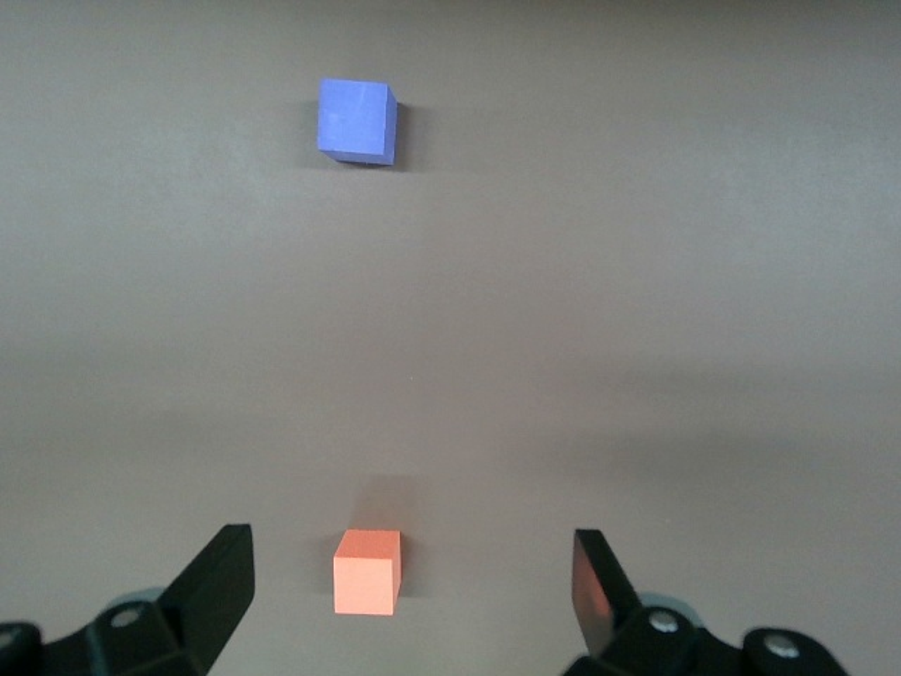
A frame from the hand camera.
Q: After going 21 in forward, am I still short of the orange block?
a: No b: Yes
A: a
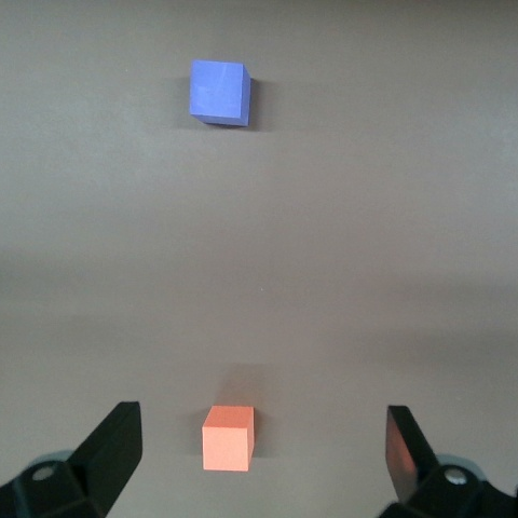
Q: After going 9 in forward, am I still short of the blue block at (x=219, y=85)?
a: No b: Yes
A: b
